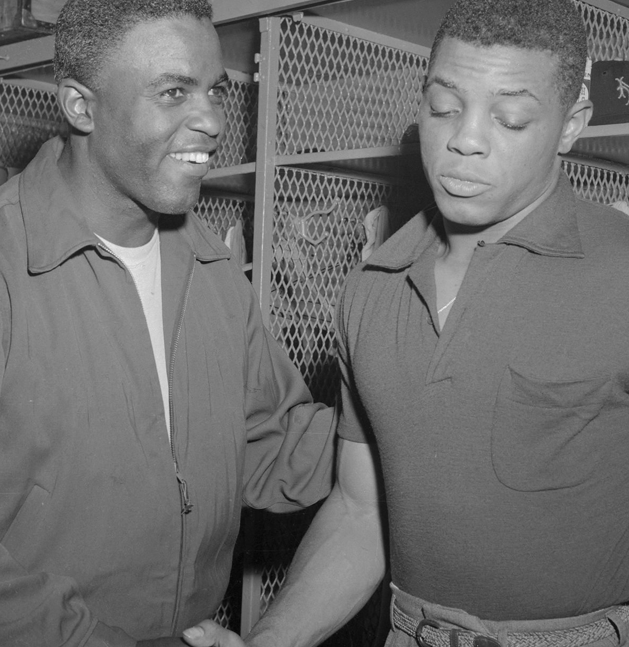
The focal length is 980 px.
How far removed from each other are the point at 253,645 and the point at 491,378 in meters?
0.74

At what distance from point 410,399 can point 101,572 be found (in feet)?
2.32

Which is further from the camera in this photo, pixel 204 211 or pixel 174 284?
pixel 204 211

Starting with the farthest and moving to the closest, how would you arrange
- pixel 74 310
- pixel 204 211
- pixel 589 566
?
pixel 204 211
pixel 74 310
pixel 589 566

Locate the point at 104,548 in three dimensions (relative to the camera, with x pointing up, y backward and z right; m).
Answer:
(-0.43, -1.89, -0.40)

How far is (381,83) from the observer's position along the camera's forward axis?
3.15 metres

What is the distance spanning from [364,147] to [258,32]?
0.48 meters

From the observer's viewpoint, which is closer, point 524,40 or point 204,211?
point 524,40

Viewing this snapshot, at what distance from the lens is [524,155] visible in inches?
63.6

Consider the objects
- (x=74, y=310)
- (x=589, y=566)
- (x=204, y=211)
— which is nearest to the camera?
(x=589, y=566)

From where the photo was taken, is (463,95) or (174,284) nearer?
(463,95)

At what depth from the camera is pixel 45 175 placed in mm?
1993

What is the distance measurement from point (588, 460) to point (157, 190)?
100 cm

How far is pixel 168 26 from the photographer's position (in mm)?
1975

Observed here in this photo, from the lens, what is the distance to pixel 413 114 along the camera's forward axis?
3.16m

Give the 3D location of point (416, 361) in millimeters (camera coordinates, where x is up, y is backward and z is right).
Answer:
(-65, -1678, 175)

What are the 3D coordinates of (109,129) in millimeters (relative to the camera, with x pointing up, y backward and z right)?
(391, -1976, -412)

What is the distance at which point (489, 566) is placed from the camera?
159 cm

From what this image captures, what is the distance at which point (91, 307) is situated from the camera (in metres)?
1.93

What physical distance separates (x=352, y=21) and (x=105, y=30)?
1.16m

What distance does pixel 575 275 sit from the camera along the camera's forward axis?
5.14 feet

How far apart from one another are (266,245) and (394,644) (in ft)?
4.67

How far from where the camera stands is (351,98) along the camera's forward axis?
3.14 meters
